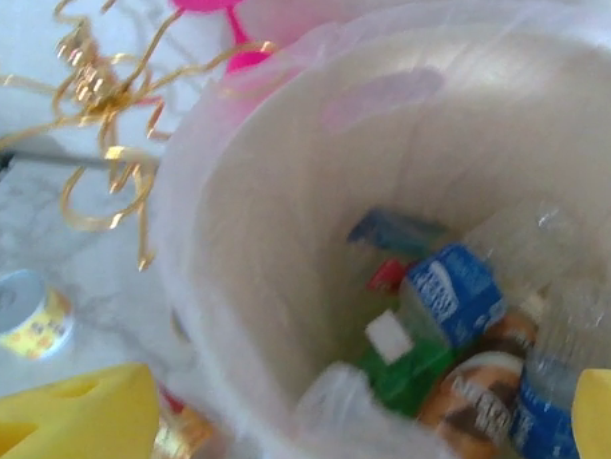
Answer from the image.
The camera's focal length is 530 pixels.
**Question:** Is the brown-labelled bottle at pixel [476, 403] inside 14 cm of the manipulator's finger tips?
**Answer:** nope

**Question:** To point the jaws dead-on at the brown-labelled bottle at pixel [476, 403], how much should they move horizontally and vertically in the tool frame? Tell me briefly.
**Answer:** Go 7.0 cm to the right and 18.9 cm down.

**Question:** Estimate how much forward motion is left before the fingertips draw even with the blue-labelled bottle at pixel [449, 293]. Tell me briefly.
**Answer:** Approx. 21.8 cm.

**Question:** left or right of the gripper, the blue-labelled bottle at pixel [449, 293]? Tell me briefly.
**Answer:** Going by the photo, right.

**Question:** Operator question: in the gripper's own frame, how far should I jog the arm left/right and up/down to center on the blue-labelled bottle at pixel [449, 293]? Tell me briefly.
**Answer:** You'd move 5.5 cm to the right and 13.4 cm down.

